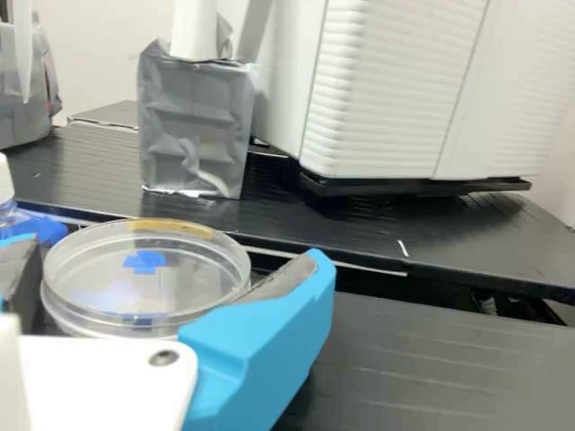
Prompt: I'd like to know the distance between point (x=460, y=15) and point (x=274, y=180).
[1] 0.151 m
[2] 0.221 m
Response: 2

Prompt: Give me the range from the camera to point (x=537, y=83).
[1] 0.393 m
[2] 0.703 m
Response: 1

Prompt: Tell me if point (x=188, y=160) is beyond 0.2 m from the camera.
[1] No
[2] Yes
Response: 2

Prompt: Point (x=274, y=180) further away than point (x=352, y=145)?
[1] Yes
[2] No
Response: 1

